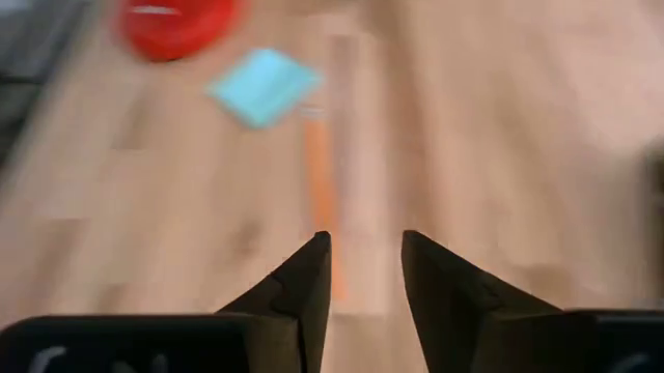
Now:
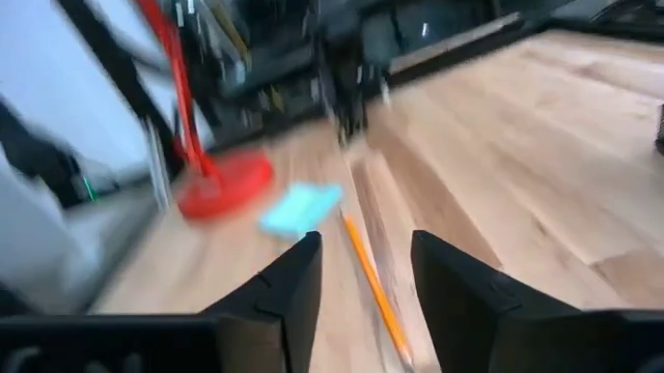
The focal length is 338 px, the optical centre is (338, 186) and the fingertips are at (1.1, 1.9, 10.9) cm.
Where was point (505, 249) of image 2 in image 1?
[461, 219]
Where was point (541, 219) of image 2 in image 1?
[508, 201]
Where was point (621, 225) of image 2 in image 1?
[571, 233]
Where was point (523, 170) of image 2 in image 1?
[518, 126]
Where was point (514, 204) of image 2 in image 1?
[491, 170]
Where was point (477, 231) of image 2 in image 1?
[445, 185]
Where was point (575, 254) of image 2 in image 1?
[518, 250]
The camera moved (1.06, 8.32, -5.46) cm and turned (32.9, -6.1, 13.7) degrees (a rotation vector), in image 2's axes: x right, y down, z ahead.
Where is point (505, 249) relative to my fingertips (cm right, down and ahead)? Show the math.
Match in image 1: (461, 219)
Lens distortion: small
Without the rotation = (461, 219) rotated by (-32.9, 6.1, -13.7) degrees = (574, 411)
Shift in y = 411 - 249 = 162 px
Pixels from centre = 411 - 186 = 225 px
Depth = (focal length × move down - pixels from centre × move ahead) / shift = (338 × 8.32 - 225 × (-5.46)) / 162 = (2812.16 - (-1228.5)) / 162 = 4040.66 / 162 = 24.9 cm
Right of the camera = (x - centre x) × depth / focal length = (505 - 338) × 24.9 / 338 = 12.3 cm
Down from the camera = (y - centre y) × depth / focal length = (249 - 186) × 24.9 / 338 = 4.6 cm
From the fingertips = (right, down, depth) - fingertips = (12.3, 4.6, 24.9) - (1.1, 1.9, 10.9) = (11.2, 2.7, 14.0) cm
Would the fingertips close on that exact spot? no
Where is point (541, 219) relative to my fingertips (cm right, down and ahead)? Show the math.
Match in image 1: (508, 201)
Lens distortion: small
Without the rotation = (508, 201) rotated by (-32.9, 6.1, -13.7) degrees = (619, 370)
Shift in y = 370 - 219 = 151 px
Pixels from centre = 370 - 186 = 184 px
Depth = (focal length × move down - pixels from centre × move ahead) / shift = (338 × 8.32 - 184 × (-5.46)) / 151 = (2812.16 - (-1004.64)) / 151 = 3816.8 / 151 = 25.3 cm
Right of the camera = (x - centre x) × depth / focal length = (541 - 338) × 25.3 / 338 = 15.2 cm
Down from the camera = (y - centre y) × depth / focal length = (219 - 186) × 25.3 / 338 = 2.5 cm
From the fingertips = (right, down, depth) - fingertips = (15.2, 2.5, 25.3) - (1.1, 1.9, 10.9) = (14.1, 0.6, 14.4) cm
Would the fingertips close on that exact spot? no
